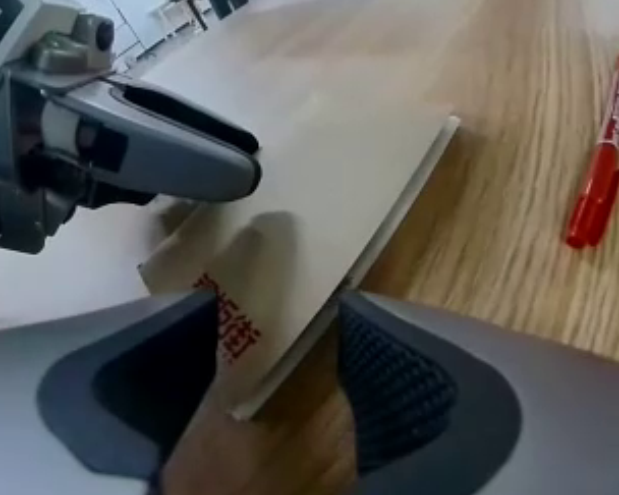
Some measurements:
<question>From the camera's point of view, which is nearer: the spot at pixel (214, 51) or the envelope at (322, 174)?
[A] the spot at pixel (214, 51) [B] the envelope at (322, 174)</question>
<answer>B</answer>
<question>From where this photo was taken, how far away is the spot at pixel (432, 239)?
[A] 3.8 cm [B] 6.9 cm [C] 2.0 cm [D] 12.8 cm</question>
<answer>D</answer>
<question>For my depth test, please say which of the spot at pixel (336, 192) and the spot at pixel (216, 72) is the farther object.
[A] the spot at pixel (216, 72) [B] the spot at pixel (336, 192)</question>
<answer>A</answer>
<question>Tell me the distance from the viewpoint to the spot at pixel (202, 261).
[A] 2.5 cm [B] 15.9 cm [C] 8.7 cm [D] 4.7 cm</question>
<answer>B</answer>
